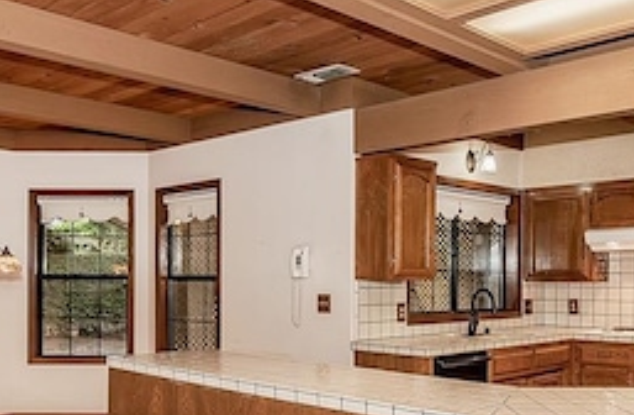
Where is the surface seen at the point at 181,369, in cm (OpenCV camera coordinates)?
(-59, 71, 333)

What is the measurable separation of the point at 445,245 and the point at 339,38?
84.6 inches

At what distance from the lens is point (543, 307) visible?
6.41 metres

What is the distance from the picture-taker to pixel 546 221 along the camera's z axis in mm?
6226

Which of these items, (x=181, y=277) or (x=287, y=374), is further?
(x=181, y=277)

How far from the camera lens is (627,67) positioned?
138 inches

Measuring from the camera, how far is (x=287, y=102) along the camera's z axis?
16.3 ft

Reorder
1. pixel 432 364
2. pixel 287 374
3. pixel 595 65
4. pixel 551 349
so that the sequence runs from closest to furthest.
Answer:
pixel 287 374, pixel 595 65, pixel 432 364, pixel 551 349

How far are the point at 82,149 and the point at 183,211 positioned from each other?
3.56 ft

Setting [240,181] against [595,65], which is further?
[240,181]

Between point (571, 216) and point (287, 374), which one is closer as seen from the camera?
point (287, 374)

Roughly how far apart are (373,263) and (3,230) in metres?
3.42

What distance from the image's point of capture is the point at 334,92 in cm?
508

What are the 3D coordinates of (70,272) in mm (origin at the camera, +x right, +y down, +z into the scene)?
(-2137, 591, 6767)

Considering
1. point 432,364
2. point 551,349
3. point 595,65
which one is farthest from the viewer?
point 551,349

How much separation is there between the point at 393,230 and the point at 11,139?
3600mm

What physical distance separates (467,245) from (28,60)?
336cm

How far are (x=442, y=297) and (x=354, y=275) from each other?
1121 millimetres

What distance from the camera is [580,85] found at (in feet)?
12.0

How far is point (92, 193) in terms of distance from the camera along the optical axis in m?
6.73

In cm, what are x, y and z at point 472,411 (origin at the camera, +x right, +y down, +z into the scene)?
(47, 62, 224)

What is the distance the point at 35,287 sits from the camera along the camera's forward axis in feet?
21.9

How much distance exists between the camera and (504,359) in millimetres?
5110
